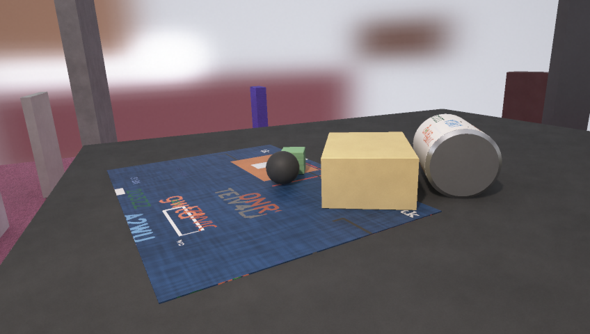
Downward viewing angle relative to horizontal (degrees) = 16 degrees
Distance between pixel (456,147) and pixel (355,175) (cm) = 11 cm
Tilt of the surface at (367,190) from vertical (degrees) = 0 degrees
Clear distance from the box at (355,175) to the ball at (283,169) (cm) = 3 cm
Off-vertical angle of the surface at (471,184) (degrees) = 0 degrees
